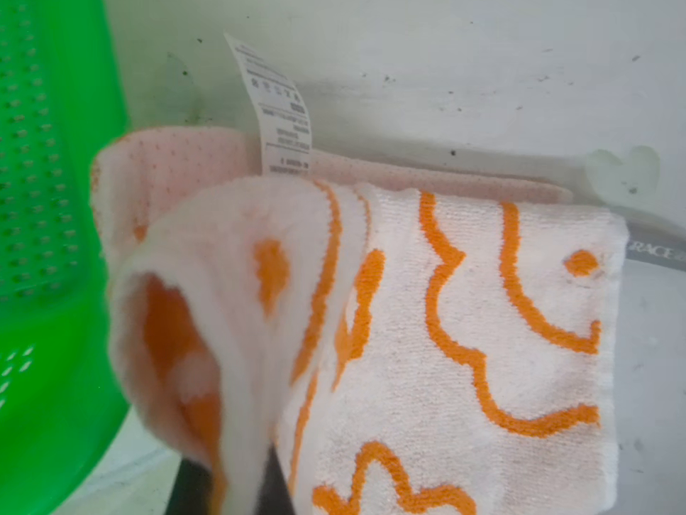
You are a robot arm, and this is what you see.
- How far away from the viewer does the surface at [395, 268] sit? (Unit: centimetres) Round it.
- Maybe 21 centimeters.
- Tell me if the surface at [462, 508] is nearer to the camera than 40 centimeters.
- yes
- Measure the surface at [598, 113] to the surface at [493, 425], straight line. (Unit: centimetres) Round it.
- approx 14 centimeters
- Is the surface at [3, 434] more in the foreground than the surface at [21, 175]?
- yes
